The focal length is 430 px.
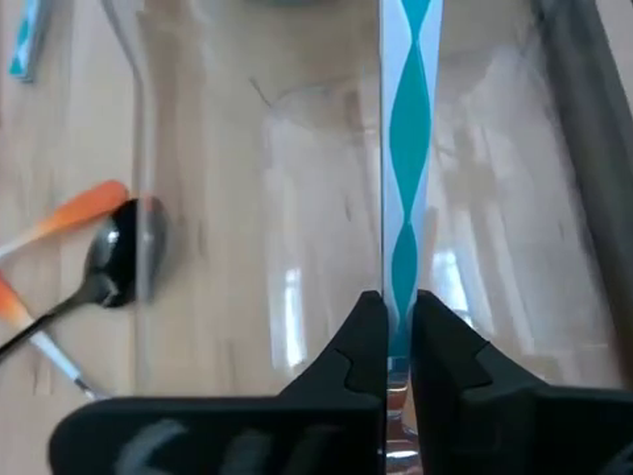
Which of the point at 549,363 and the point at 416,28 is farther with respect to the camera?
the point at 549,363

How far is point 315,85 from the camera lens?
23.1 centimetres

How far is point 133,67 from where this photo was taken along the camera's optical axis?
0.266 m

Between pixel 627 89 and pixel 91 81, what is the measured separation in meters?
0.289

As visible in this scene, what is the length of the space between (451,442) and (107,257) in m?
0.189

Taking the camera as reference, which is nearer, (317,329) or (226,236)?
(317,329)

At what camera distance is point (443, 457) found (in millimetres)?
68

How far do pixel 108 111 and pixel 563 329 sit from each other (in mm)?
269

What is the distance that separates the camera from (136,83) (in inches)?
10.34

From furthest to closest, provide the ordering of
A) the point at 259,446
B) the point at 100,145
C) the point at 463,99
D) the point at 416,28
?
the point at 100,145 > the point at 463,99 > the point at 416,28 > the point at 259,446

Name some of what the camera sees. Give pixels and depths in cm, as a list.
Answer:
- teal-and-white handle [400,145]: 7.4 cm

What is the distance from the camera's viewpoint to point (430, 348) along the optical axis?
7.4 cm

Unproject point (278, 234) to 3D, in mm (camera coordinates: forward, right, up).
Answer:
(215, -18, 2)

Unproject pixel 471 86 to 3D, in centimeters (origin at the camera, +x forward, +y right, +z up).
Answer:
(20.7, 7.7, 7.5)

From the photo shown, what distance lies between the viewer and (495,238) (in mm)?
186

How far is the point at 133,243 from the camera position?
209mm

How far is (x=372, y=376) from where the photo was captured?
0.211ft

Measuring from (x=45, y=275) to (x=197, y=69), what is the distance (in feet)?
0.468
